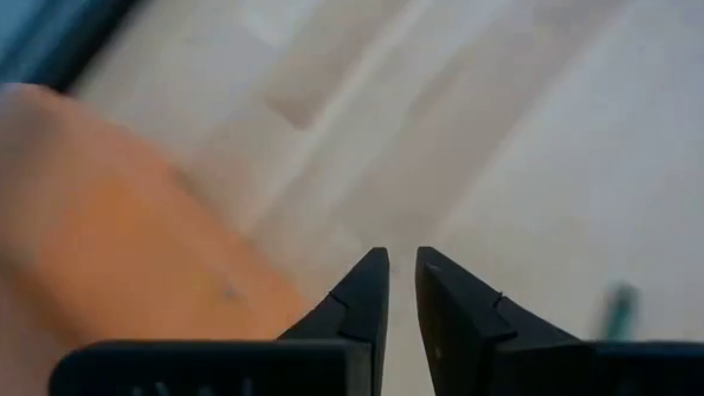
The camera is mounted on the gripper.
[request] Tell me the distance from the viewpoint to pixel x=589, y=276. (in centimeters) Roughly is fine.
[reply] 19cm or so.
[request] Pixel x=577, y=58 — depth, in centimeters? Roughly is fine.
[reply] 20cm.
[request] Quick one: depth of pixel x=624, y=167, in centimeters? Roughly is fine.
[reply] Maybe 19cm.
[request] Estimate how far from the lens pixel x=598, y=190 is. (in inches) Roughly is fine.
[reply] Roughly 8in from the viewpoint.
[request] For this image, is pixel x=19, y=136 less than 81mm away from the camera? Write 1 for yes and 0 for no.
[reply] 0
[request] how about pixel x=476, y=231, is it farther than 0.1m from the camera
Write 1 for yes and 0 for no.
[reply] 1
